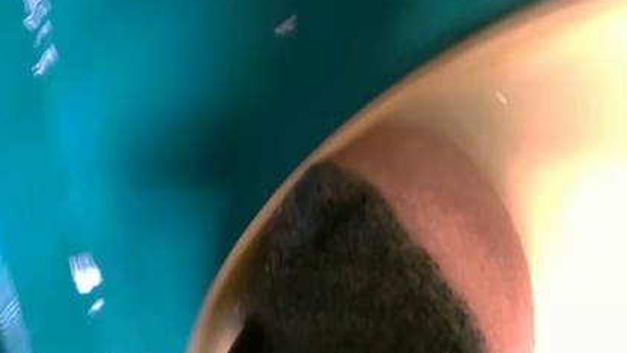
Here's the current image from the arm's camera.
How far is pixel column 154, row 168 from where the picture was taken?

10.7 centimeters

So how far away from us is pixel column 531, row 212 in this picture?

10.2 centimeters

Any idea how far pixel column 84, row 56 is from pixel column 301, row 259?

6.1 centimeters

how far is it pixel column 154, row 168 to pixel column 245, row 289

3.3 centimeters

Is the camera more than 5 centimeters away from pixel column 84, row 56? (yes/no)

yes

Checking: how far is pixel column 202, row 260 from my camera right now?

11.2 centimeters

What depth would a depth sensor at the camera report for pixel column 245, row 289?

10.5 centimeters

